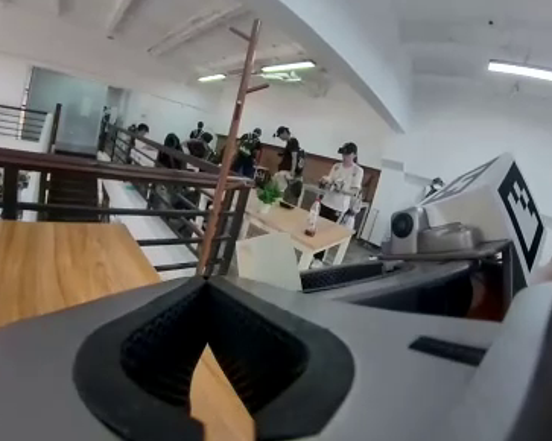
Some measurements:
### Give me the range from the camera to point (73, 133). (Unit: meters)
about 3.9 m

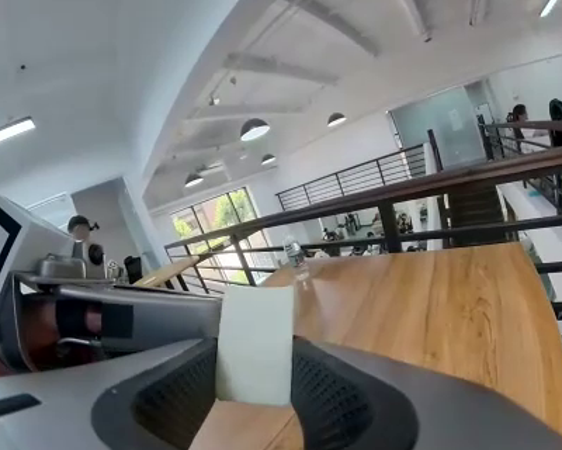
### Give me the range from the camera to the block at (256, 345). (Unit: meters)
about 0.1 m

